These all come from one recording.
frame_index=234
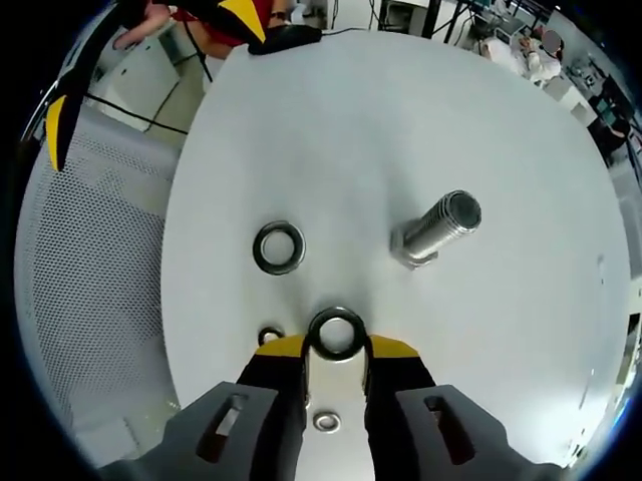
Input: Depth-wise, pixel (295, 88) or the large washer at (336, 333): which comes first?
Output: large washer at (336, 333)
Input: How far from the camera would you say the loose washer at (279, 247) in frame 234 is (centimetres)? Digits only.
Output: 14.0
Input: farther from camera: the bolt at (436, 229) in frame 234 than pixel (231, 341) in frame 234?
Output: nope
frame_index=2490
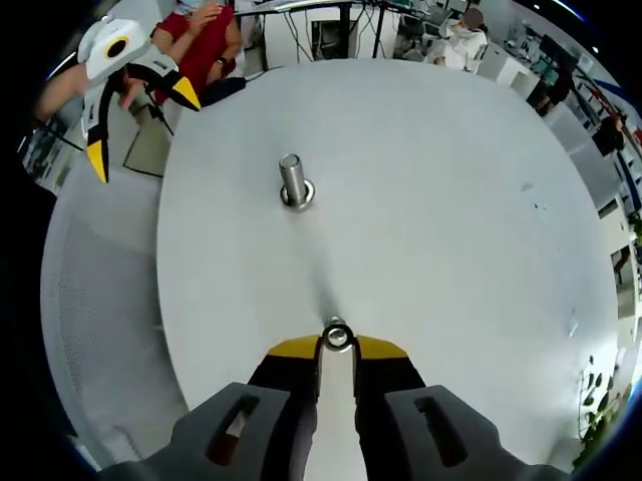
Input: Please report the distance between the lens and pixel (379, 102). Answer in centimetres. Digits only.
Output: 30.0
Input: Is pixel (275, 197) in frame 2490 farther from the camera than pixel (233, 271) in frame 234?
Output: yep
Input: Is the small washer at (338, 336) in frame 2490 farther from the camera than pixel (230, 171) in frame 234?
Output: nope
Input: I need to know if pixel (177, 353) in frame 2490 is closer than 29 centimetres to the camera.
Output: yep
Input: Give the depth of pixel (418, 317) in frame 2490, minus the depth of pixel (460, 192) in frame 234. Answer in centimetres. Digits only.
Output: 11.4
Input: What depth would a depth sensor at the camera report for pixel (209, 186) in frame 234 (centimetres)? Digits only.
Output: 15.5
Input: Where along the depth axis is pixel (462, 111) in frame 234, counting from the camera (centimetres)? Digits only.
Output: 17.0
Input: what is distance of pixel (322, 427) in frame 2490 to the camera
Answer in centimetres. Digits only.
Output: 15.0
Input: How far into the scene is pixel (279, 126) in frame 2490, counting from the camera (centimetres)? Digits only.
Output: 27.6
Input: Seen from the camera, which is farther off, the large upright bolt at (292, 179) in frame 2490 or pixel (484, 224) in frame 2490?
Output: pixel (484, 224) in frame 2490
